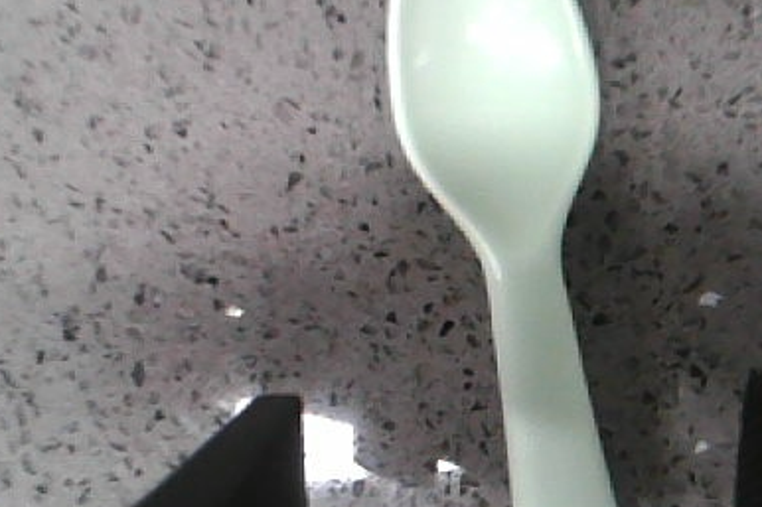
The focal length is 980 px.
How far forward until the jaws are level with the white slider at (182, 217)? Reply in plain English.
No white slider in view, so I can't say.
